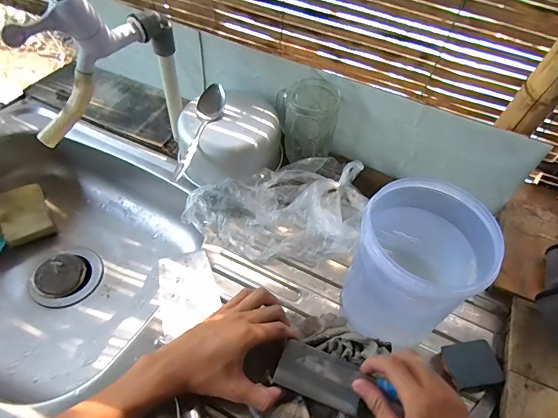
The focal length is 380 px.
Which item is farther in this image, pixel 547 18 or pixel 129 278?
pixel 129 278

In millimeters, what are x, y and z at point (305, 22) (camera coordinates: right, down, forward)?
(44, -311, 637)

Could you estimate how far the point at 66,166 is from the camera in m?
0.726

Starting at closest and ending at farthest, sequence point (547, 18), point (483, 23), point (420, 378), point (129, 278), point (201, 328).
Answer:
point (420, 378)
point (201, 328)
point (547, 18)
point (483, 23)
point (129, 278)

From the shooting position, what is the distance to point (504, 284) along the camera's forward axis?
1.604 ft

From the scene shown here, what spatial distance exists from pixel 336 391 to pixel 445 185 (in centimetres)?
24.7

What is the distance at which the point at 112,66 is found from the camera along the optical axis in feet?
2.440

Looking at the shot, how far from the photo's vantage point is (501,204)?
1.809 feet

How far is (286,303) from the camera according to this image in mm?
493

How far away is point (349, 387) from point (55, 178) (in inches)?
24.96

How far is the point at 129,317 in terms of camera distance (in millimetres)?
581

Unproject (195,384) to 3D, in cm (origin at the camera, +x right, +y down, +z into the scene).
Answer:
(-8.3, 17.5, 38.3)

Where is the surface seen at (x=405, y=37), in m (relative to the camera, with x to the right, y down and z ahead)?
(0.195, -0.265, 0.586)

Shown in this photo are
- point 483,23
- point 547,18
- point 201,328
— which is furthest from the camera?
point 483,23

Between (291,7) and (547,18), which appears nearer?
(547,18)

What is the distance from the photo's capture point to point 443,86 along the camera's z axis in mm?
605

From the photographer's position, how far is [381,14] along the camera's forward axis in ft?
1.881

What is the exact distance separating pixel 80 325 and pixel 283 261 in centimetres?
31.8

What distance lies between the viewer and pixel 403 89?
63.4cm

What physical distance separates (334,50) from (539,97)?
0.319 m

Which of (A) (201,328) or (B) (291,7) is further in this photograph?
(B) (291,7)

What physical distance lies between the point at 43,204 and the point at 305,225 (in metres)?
0.460

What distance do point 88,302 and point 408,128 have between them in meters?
0.552
